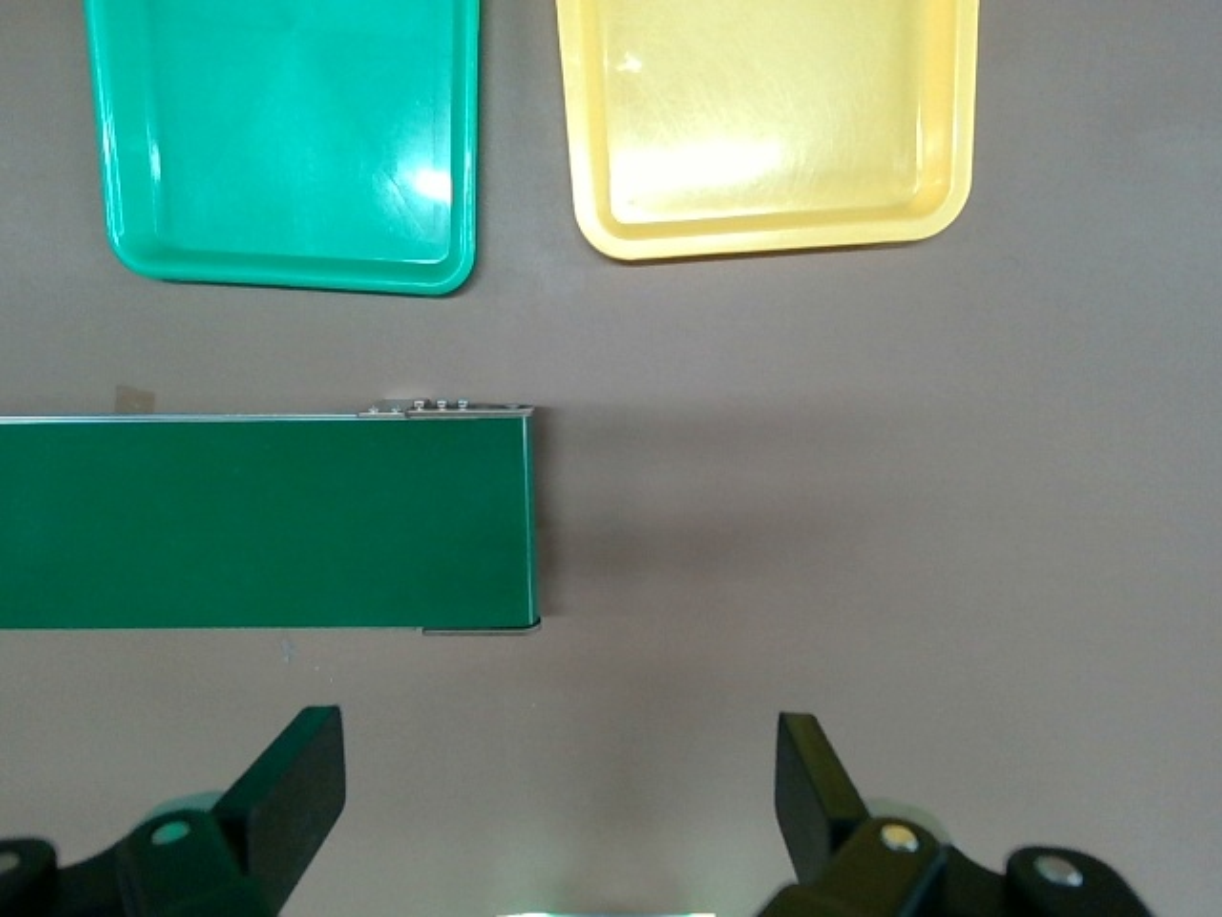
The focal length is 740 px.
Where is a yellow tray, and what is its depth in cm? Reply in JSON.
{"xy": [739, 125], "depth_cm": 50.1}
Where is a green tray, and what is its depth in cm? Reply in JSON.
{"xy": [287, 142], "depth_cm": 50.7}
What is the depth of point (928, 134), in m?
0.495
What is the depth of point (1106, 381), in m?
0.540
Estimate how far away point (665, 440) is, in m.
0.554
